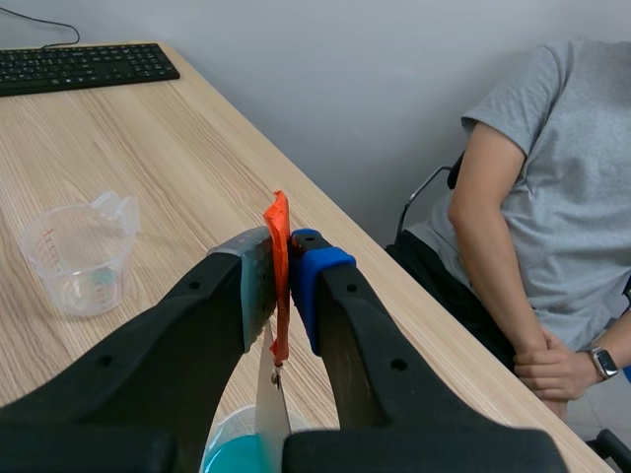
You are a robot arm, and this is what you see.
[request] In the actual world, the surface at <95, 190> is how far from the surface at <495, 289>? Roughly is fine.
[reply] Around 25 inches
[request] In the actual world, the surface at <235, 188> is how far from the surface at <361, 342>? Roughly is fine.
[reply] Around 21 inches
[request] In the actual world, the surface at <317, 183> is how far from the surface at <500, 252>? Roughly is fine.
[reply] Around 22 inches
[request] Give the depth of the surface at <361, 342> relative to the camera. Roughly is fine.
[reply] Around 3 inches
